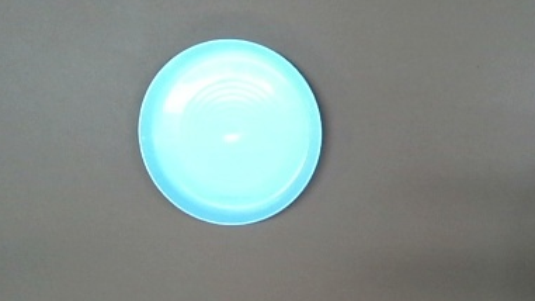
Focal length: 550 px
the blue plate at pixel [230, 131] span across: 18.5 centimetres.
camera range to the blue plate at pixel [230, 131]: 56.1 centimetres.
